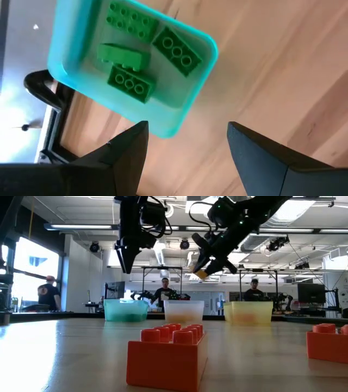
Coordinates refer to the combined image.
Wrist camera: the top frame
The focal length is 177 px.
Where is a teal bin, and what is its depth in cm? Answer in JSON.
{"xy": [71, 65], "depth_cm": 25.4}
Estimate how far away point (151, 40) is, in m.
0.233
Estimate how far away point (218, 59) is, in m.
0.233
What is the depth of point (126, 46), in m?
0.257
